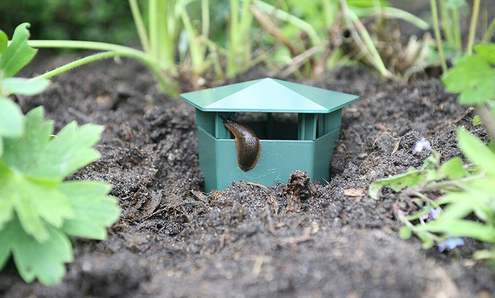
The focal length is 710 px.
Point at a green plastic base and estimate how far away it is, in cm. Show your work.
Position in the image: (267, 162)
Endpoints: (199, 164), (330, 156)
Size in pixels = √((330 - 199)² + (164 - 156)²) = 131 px
Actual size ≈ 10.2 cm
Distance = focal length · actual size / size in pixels = 710 · 10.2 / 131 = 55.3 cm
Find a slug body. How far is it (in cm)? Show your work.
Position in the image: (244, 143)
Endpoints: (229, 116), (254, 166)
Size in pixels = √((254 - 229)² + (166 - 116)²) = 56 px
Actual size ≈ 4.2 cm
Distance = focal length · actual size / size in pixels = 710 · 4.2 / 56 = 53.2 cm
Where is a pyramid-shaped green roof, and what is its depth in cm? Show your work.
Position in the image: (269, 98)
Endpoints: (180, 96), (358, 98)
Size in pixels = √((358 - 180)² + (98 - 96)²) = 178 px
Actual size ≈ 13.6 cm
Distance = focal length · actual size / size in pixels = 710 · 13.6 / 178 = 54.2 cm
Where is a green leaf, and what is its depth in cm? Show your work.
Position in the image: (90, 208)
Endpoints: (83, 181), (97, 238)
Size in pixels = √((97 - 83)² + (238 - 181)²) = 59 px
Actual size ≈ 3.7 cm
Distance = focal length · actual size / size in pixels = 710 · 3.7 / 59 = 44.5 cm
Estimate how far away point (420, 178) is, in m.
0.485
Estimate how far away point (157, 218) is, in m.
0.539
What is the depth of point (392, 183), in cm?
49.3
